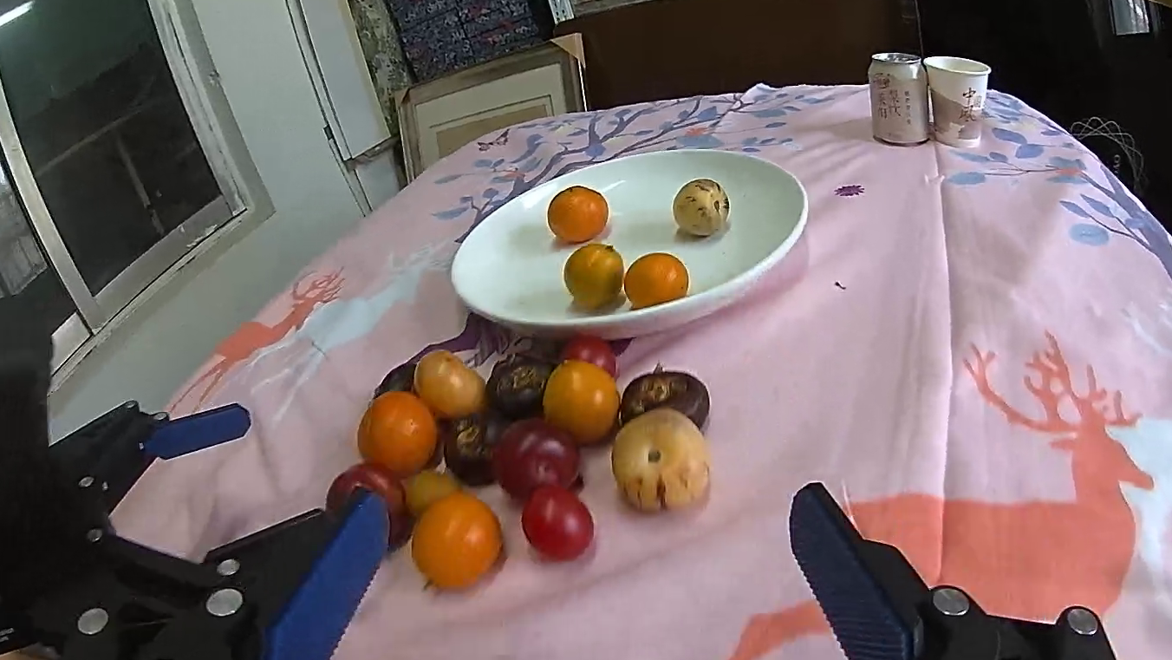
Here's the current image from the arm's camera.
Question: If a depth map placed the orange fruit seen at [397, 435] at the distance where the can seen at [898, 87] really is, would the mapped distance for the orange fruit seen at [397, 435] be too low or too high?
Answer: Too high

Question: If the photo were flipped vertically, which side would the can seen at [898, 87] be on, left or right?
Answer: Right

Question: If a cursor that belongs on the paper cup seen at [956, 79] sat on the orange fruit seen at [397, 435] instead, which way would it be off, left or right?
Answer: Left

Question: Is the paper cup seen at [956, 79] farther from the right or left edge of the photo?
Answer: Left

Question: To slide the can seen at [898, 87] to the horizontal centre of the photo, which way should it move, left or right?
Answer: Left

